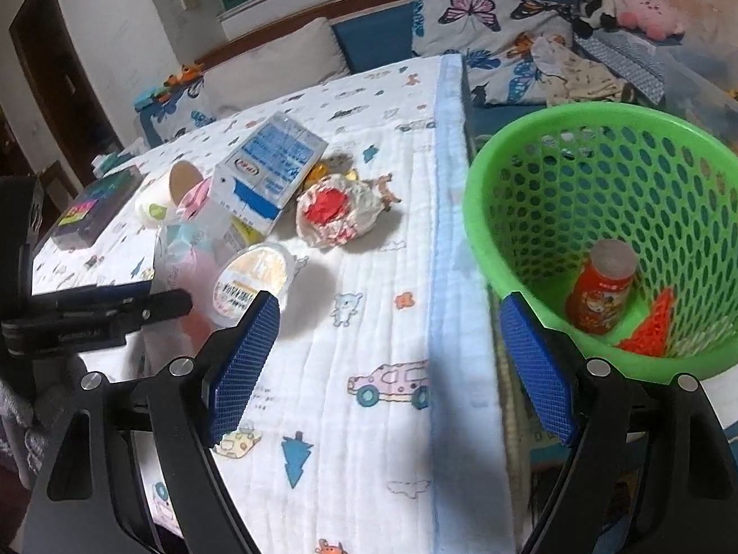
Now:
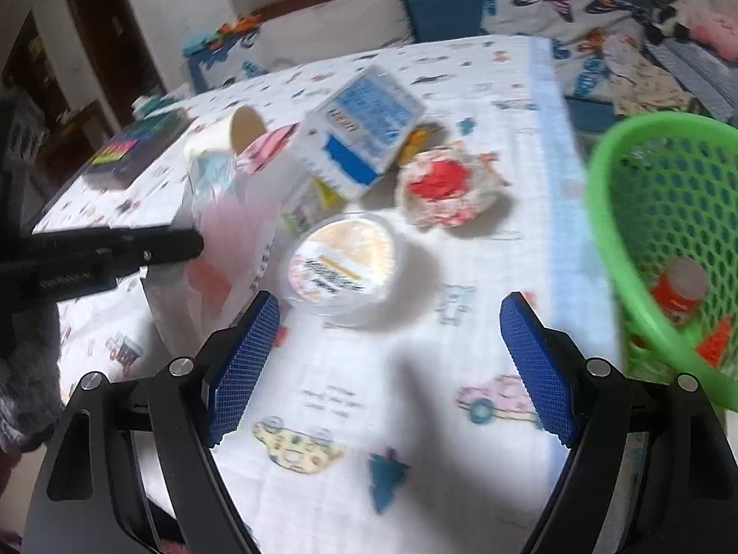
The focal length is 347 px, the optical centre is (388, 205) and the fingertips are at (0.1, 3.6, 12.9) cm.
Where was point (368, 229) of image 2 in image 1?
[269, 255]
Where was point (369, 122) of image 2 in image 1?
[271, 165]
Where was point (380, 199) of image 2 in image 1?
[290, 229]
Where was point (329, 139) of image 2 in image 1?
[236, 184]
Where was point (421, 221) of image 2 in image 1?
[321, 243]
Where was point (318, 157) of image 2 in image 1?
[232, 200]
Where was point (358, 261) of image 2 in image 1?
[262, 281]
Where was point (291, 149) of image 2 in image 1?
[211, 195]
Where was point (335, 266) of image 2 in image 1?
[245, 288]
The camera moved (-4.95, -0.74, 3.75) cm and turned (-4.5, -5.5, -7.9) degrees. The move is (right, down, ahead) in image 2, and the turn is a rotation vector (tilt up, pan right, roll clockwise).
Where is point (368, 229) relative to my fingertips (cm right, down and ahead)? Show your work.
Same point in image 1: (269, 255)
Lens distortion: too large to triangulate
Depth by eye ~ 19.3 cm
Right of the camera = (x - centre x) * depth / focal length = (368 - 388) * 19.3 / 347 = -1.1 cm
Down from the camera = (y - centre y) * depth / focal length = (229 - 205) * 19.3 / 347 = 1.3 cm
Offset = (right, down, depth) - fingertips = (-1.1, 1.3, 19.3) - (0.1, 3.6, 12.9) = (-1.2, -2.3, 6.4) cm
Between the fingers? no
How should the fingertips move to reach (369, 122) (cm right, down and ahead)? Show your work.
Same point in image 1: (271, 165)
Lens distortion: too large to triangulate
Depth by eye ~ 23.9 cm
Right of the camera = (x - centre x) * depth / focal length = (369 - 388) * 23.9 / 347 = -1.3 cm
Down from the camera = (y - centre y) * depth / focal length = (122 - 205) * 23.9 / 347 = -5.7 cm
Offset = (right, down, depth) - fingertips = (-1.3, -5.7, 23.9) - (0.1, 3.6, 12.9) = (-1.4, -9.3, 11.0) cm
Between the fingers? no
